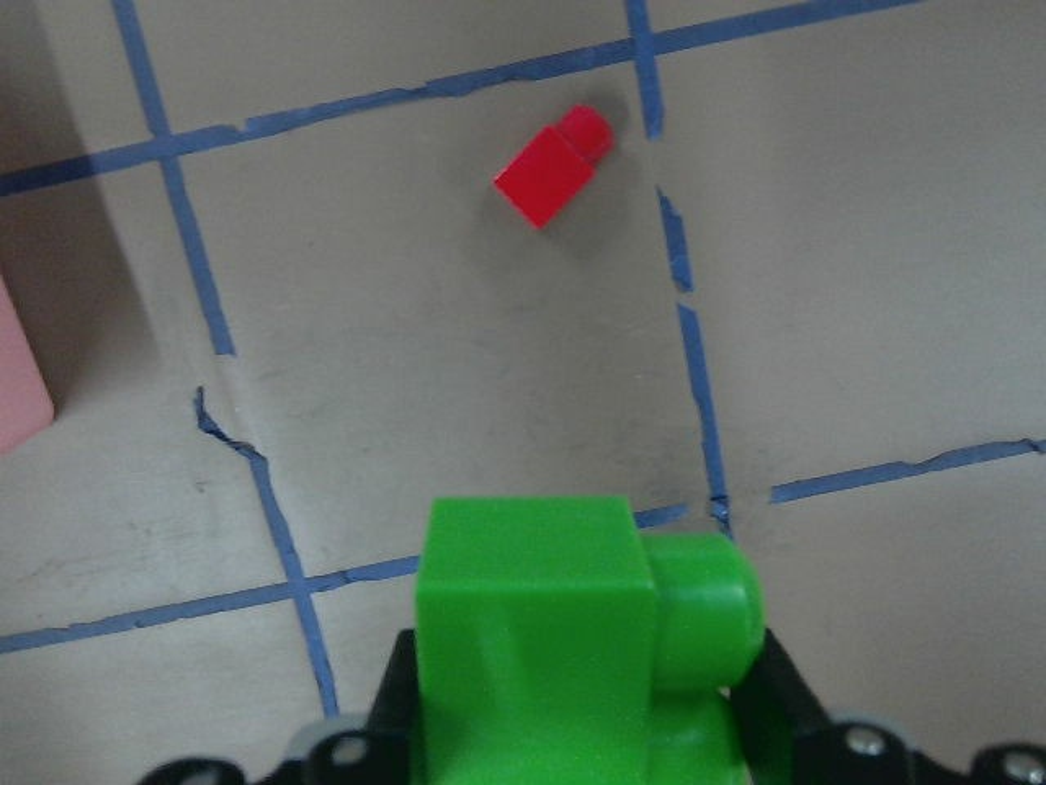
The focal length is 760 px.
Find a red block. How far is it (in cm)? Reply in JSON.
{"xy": [553, 167], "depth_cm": 34.4}
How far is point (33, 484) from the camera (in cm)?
40.6
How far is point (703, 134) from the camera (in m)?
0.372
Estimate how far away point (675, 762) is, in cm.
13.3
